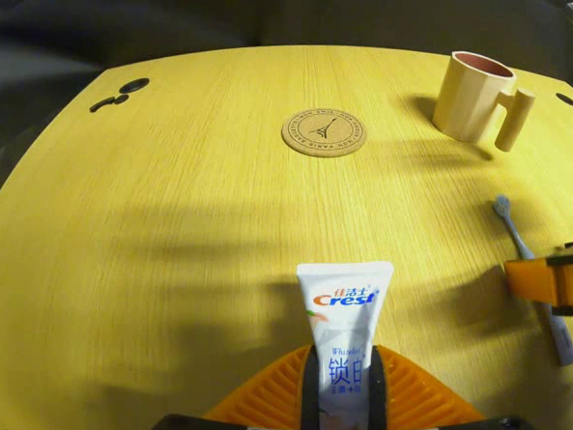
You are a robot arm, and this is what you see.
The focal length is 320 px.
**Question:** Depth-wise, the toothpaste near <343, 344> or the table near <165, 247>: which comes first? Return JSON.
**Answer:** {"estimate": "toothpaste"}

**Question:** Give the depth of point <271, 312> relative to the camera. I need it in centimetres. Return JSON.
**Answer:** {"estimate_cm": 19.0}

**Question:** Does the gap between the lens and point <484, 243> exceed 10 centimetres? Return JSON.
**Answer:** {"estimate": true}

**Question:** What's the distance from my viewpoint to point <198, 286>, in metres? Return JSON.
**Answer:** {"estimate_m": 0.204}

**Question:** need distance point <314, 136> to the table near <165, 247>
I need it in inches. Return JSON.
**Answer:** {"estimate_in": 7.3}

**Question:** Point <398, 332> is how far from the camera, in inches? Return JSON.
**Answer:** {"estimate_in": 6.9}

